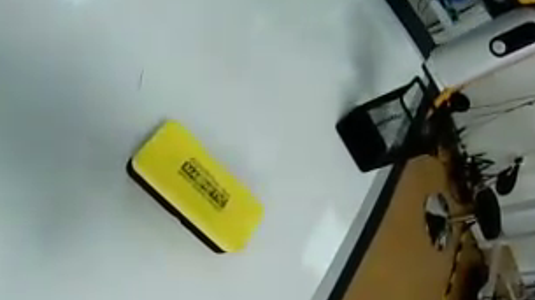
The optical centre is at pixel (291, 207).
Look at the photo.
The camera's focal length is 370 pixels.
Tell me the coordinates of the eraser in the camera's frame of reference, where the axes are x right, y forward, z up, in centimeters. (-6.9, 27.1, 1.5)
